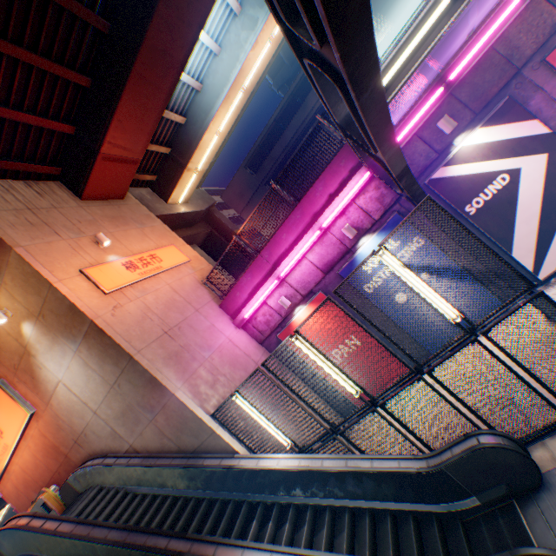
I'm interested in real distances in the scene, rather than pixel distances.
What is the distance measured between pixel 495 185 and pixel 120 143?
12528mm

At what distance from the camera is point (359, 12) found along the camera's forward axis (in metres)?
1.65

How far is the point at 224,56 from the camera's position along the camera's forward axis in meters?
13.1

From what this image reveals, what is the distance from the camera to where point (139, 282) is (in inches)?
381

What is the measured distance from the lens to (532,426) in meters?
5.32

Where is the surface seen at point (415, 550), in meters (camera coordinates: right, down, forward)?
(2.55, 5.04, 5.14)

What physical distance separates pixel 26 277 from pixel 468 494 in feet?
38.8

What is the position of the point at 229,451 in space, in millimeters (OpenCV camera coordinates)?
(-1309, 4705, 7547)

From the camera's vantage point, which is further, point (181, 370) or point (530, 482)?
point (181, 370)

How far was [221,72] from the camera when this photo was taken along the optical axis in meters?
13.3

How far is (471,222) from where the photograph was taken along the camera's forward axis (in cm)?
803

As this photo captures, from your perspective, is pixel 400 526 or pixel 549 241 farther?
pixel 549 241

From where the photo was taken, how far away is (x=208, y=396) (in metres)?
8.09

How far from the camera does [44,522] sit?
271 inches

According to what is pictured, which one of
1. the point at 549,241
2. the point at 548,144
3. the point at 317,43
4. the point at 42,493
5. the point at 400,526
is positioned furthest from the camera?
the point at 42,493

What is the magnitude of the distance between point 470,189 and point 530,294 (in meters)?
4.15

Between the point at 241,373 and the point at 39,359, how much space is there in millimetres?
6367

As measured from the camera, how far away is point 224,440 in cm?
748

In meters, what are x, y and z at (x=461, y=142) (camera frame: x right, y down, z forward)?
(5.01, -3.71, 7.58)

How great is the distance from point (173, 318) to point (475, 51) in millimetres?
10793

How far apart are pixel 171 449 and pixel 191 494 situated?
1.31m

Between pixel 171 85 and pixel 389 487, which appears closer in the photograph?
pixel 389 487

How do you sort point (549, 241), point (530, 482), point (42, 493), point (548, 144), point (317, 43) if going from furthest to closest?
point (42, 493)
point (549, 241)
point (548, 144)
point (530, 482)
point (317, 43)
